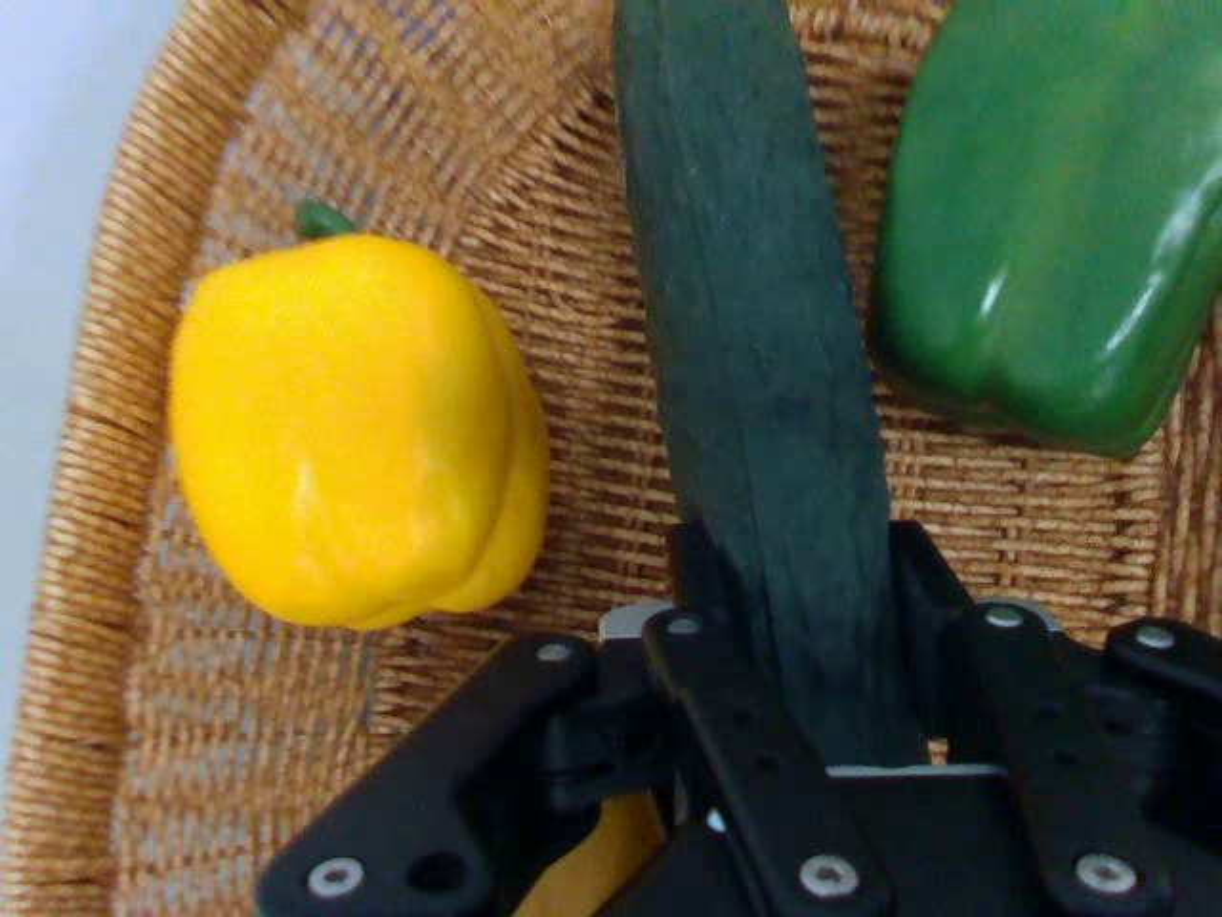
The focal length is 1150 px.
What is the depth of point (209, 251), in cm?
26.2
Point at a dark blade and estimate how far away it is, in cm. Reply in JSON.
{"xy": [755, 363], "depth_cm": 17.6}
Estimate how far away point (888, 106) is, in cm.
26.3
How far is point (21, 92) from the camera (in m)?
0.347
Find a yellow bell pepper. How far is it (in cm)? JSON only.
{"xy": [354, 430], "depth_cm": 21.9}
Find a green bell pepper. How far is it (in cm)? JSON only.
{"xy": [1060, 213], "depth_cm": 19.3}
